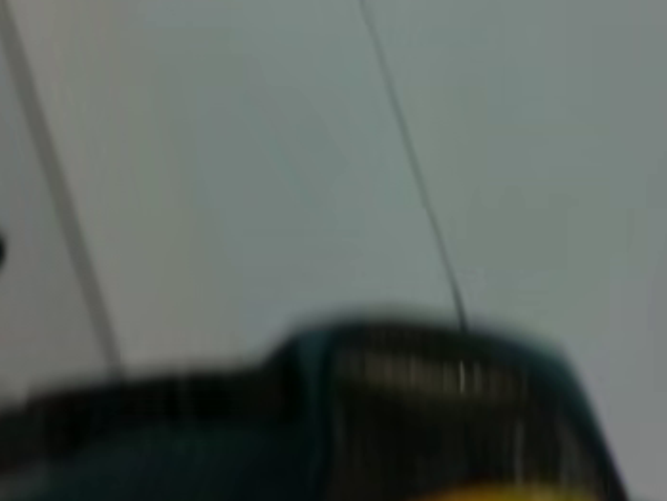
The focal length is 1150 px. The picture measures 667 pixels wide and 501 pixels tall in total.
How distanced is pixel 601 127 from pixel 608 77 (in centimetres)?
2.8

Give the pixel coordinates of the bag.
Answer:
[385, 446]

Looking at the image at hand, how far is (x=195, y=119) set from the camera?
0.973 m

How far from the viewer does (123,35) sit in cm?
104.5

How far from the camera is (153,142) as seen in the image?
106.6 cm

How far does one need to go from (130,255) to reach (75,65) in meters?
0.203

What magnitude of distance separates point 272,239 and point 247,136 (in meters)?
0.086

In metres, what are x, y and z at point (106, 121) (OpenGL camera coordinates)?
(-0.226, 0.129, -1.156)

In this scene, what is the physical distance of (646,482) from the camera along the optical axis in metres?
0.648

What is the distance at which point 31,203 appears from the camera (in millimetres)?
1324

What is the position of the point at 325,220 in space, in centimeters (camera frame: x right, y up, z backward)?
(-0.6, 2.2, -84.6)

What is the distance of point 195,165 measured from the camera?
1004 millimetres

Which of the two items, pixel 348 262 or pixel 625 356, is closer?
pixel 625 356

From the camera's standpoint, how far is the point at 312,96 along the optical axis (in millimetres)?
802

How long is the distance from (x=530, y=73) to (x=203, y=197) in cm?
46.3

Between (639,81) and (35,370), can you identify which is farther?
(35,370)

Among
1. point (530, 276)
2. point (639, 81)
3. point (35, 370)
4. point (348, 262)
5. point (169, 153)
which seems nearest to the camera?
point (639, 81)

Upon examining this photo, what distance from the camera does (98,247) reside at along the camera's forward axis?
1.305 meters
